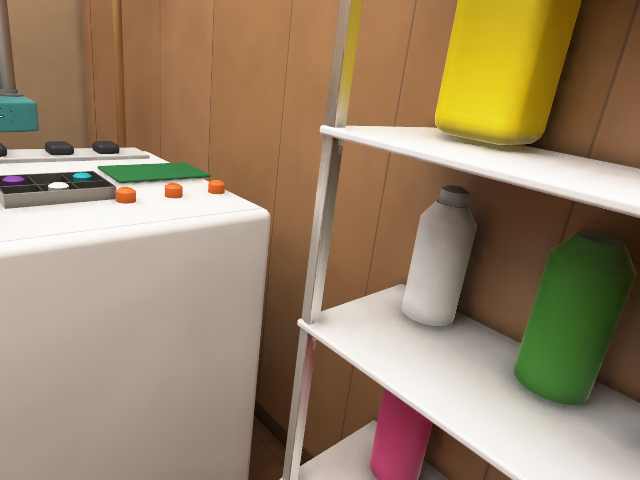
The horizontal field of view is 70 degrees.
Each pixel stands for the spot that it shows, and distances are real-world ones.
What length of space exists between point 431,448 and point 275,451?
0.604 meters

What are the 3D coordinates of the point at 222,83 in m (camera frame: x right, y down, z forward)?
(-0.303, -0.486, 1.415)

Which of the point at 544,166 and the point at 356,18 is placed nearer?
the point at 544,166

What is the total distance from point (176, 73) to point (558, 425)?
1553mm

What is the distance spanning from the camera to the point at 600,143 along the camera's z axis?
686 mm

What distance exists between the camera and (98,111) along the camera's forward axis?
2273 millimetres

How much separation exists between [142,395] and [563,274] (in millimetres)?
763

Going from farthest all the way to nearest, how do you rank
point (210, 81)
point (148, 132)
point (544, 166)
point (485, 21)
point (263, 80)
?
point (148, 132) → point (210, 81) → point (263, 80) → point (485, 21) → point (544, 166)

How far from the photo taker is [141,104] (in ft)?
6.176

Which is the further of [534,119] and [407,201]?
[407,201]

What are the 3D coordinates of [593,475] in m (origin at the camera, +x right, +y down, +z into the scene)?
(0.330, 0.285, 0.551)

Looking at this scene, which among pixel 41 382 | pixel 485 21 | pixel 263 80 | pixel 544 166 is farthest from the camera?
pixel 263 80

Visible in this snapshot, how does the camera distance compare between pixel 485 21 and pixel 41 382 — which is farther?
pixel 41 382

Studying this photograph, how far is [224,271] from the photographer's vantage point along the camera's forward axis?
0.911m

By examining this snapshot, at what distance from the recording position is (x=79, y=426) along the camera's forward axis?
80.8 cm

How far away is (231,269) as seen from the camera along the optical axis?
36.25 inches

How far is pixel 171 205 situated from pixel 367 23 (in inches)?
22.07

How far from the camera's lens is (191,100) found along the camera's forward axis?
1.573 meters

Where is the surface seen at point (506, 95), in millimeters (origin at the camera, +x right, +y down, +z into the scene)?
(258, -200, 631)

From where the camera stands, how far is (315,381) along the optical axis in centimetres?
129.5

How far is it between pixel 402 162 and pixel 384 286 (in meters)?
0.285

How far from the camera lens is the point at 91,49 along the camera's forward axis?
2214 millimetres

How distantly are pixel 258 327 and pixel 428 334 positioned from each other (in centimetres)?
39.6
